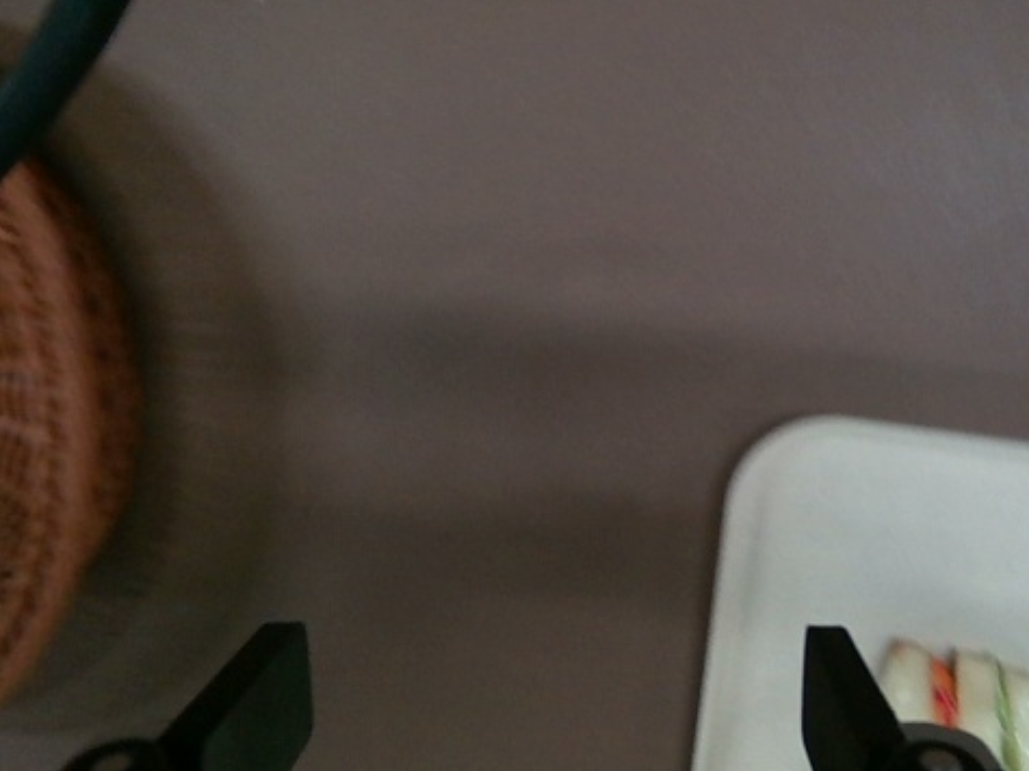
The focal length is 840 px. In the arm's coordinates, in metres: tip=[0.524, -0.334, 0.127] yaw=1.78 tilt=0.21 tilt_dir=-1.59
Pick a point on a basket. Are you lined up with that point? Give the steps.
Basket: pixel (53, 501)
Where the gripper would land: (666, 473)
Error right in the picture: about -0.192 m
Error up in the picture: about -0.001 m
Picture right, in the arm's axes = (cos(yaw), sin(yaw)) = (cos(1.78), sin(1.78)) = (-0.208, 0.978)
Picture up, in the arm's axes = (-sin(yaw), cos(yaw)) = (-0.978, -0.208)
Move = error right * picture right + error up * picture up = -0.192 * (-0.208, 0.978) + (-0.001) * (-0.978, -0.208) = (0.041, -0.188) m
Goal = tip + move = (0.524, -0.334) + (0.041, -0.188) = (0.565, -0.522) m
Length of the move = sqrt(0.041^2 + (-0.188)^2) = 0.192 m
Lined up (within 0.02 m)? 0.192 >= 0.02, so no
